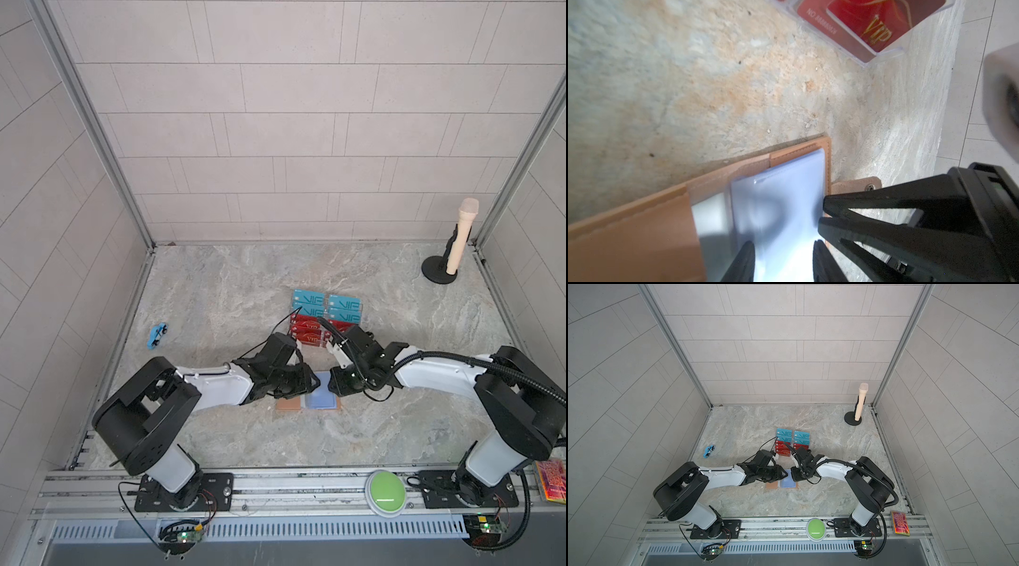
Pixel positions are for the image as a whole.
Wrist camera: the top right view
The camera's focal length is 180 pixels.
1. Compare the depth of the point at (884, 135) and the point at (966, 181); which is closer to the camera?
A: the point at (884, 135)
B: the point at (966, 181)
B: the point at (966, 181)
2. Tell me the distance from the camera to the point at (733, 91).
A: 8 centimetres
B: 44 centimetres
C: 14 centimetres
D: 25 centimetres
A: 8 centimetres
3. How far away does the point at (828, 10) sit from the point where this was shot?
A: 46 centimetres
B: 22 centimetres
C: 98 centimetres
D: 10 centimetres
D: 10 centimetres
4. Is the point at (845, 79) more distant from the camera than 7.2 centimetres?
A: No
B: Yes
B: Yes
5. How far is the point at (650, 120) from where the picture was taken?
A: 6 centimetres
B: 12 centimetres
A: 6 centimetres
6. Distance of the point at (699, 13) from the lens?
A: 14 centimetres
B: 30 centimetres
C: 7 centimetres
C: 7 centimetres
